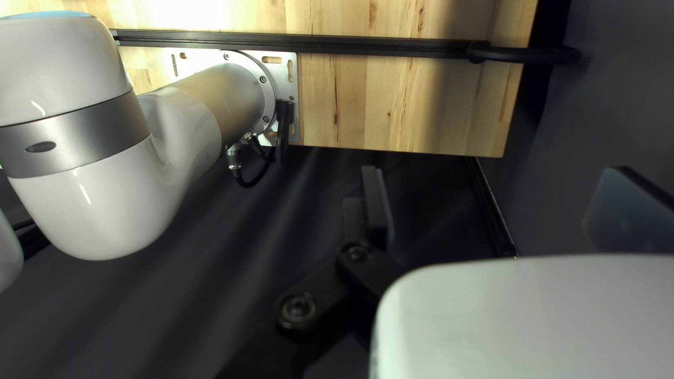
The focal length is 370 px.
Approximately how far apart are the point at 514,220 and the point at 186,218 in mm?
622

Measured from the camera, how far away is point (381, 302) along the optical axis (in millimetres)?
79

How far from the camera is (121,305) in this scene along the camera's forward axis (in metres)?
0.552

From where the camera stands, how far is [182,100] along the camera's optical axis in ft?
1.168

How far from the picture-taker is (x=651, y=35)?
0.367m

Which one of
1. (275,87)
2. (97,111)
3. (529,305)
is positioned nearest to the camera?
(529,305)

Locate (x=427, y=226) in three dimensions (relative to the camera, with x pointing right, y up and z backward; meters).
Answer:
(0.183, -0.077, -0.728)

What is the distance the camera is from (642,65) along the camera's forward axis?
378 millimetres

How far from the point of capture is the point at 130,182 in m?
0.273

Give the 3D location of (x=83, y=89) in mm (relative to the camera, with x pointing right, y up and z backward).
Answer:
(-162, 63, -241)

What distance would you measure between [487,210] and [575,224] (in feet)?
0.873

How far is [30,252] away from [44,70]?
0.415 feet

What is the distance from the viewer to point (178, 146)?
1.079ft

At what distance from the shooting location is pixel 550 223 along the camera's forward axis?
1.807ft

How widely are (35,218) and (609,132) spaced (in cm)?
55.9

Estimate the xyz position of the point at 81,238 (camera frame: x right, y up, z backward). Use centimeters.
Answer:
(-18.8, -3.8, -27.7)

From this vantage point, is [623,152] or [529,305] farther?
[623,152]

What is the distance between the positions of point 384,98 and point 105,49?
33.5cm

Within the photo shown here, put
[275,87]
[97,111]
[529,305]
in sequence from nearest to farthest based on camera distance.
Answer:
1. [529,305]
2. [97,111]
3. [275,87]

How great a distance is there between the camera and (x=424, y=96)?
491 mm

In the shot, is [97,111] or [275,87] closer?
[97,111]

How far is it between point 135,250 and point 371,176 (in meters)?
0.249

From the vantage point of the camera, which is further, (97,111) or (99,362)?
(99,362)
